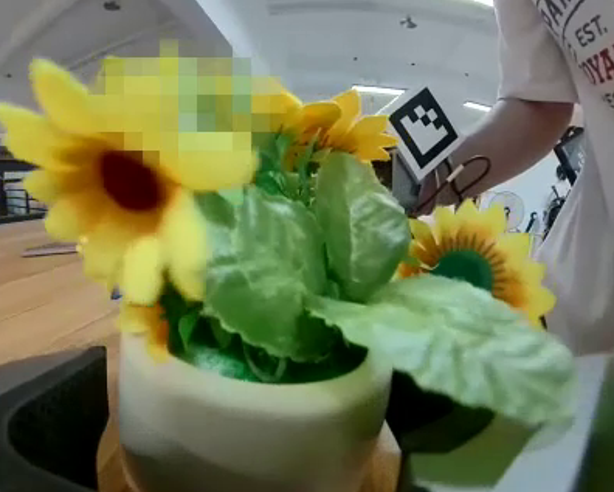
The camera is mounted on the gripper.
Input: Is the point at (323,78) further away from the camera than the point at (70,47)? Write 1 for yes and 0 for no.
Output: 1
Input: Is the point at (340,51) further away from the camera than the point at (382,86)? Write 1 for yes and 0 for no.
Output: 0
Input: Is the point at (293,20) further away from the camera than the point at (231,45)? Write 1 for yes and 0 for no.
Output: 1
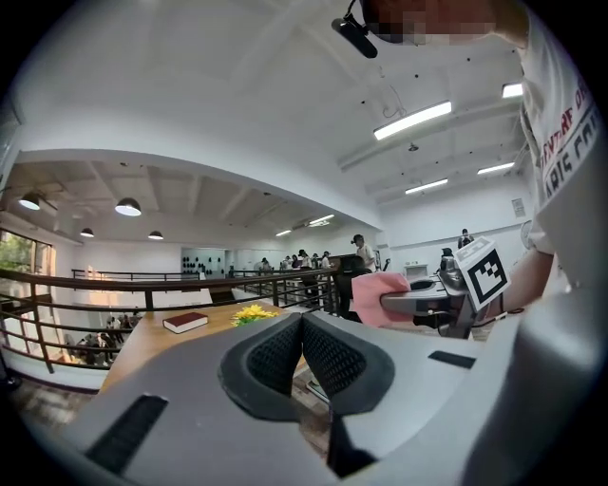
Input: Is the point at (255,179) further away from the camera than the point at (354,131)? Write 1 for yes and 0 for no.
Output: 0
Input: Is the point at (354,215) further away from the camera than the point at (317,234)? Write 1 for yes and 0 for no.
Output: 0
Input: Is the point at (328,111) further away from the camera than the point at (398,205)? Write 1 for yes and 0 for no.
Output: 0
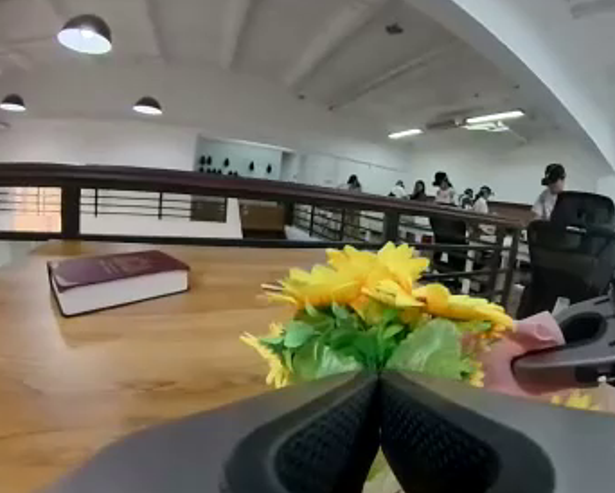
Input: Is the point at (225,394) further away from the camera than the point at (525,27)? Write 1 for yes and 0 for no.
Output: 0
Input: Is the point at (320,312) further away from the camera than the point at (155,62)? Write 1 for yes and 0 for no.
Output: 0
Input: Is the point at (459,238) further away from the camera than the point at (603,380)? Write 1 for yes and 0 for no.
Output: 1
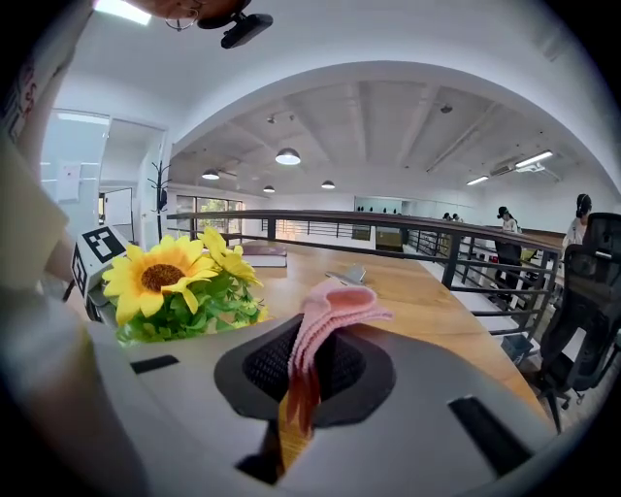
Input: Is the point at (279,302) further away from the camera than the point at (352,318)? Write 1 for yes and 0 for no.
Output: 1
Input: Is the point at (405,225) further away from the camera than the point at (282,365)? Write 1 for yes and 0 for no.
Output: 1
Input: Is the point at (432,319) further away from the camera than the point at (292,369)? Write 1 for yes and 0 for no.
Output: 1
